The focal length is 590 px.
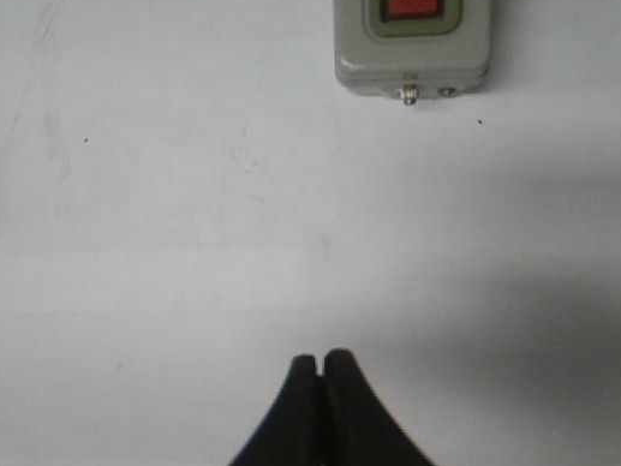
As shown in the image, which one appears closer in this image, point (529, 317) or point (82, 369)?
point (529, 317)

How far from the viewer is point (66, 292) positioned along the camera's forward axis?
29.1cm

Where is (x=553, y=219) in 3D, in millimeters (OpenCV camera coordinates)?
(108, -6, 264)

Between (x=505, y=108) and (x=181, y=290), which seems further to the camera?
(x=181, y=290)

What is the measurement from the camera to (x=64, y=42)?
0.285 meters

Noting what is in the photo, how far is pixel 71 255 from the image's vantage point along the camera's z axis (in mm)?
290

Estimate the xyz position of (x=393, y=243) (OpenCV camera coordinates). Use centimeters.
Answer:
(3.8, 0.5, 27.3)

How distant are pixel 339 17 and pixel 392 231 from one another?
0.321ft

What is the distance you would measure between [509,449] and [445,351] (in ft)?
0.175

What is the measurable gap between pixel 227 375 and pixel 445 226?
12.5cm

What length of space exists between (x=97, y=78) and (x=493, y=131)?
0.609 feet

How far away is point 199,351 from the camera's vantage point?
0.286 meters

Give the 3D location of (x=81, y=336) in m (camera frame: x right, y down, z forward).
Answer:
(-0.112, 0.051, 0.291)

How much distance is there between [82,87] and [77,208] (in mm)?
58

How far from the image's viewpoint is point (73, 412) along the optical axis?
0.293 m

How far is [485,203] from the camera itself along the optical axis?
267 mm

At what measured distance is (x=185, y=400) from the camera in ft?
0.943

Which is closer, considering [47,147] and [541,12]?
[541,12]

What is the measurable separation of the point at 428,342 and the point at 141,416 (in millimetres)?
143

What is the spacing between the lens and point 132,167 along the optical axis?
28.5 cm

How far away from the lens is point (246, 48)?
0.277m
